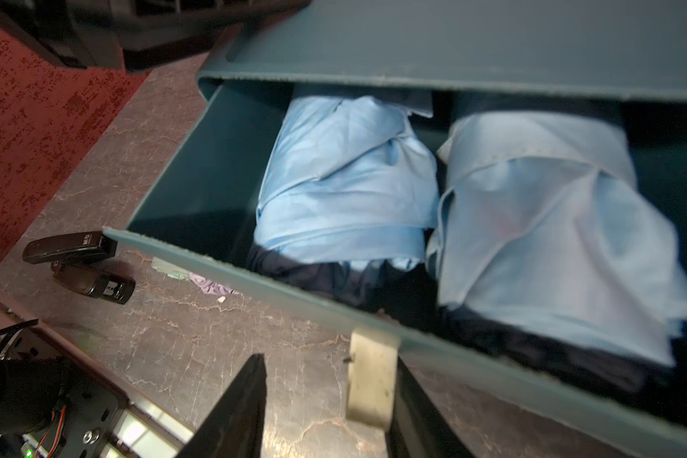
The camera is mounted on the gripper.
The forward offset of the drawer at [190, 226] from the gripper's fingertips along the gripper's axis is 1.5 in.
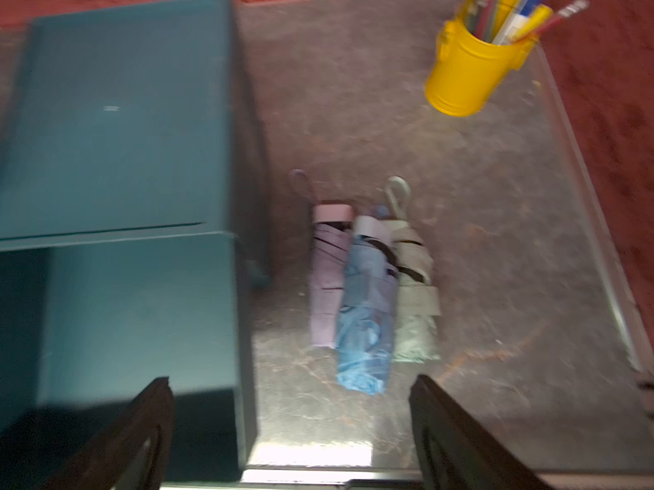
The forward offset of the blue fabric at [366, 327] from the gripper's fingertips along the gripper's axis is 5.8 in.
